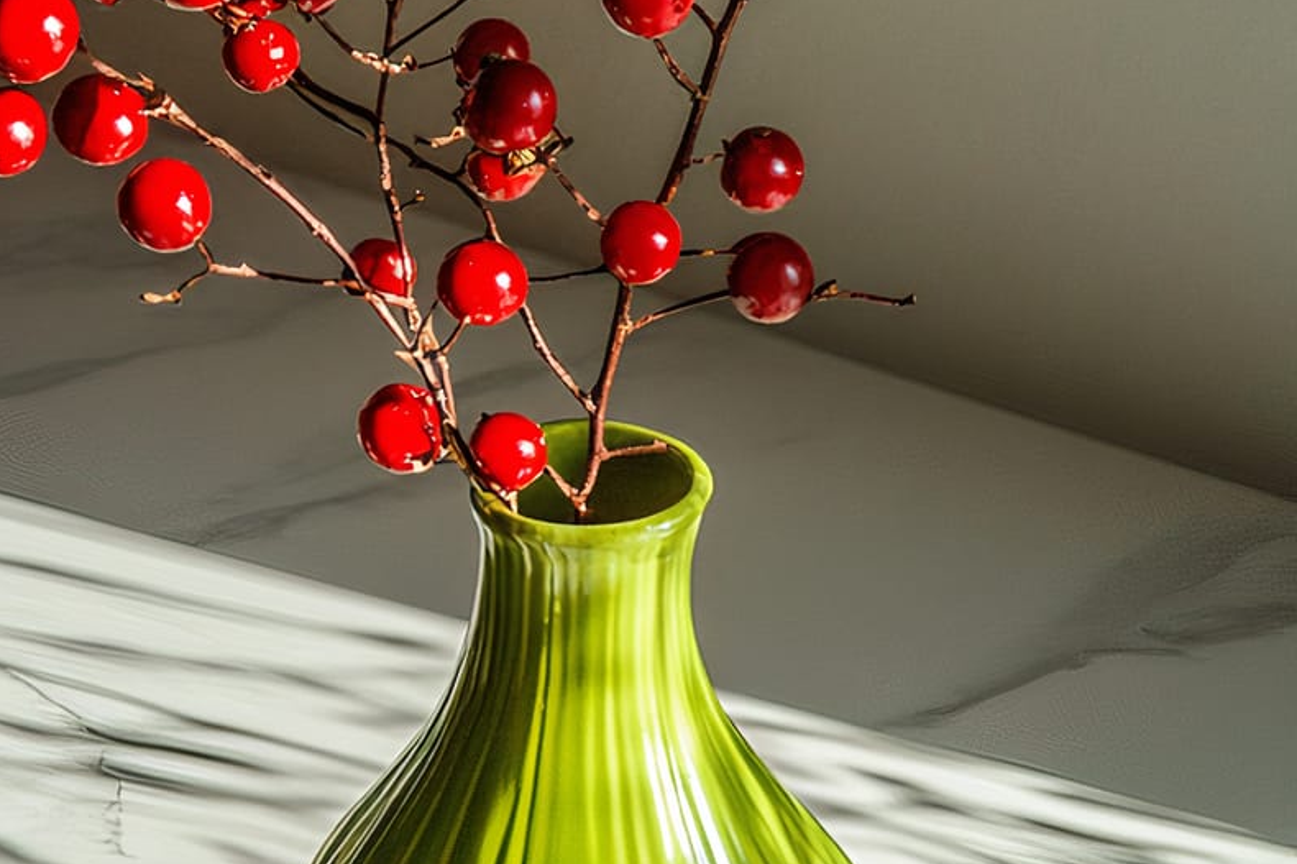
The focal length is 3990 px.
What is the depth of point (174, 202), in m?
0.83
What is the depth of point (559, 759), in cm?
91.8
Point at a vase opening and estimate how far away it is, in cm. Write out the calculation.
Pixel: (614, 480)
Edge pixels: (475, 493), (708, 470)
Size in pixels = √((708 - 475)² + (493 - 470)²) = 234 px
Physical size ≈ 5.5 cm
Distance from the camera = focal length · physical size / size in pixels = 3990 · 5.5 / 234 = 93.8 cm
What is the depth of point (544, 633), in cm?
91.2
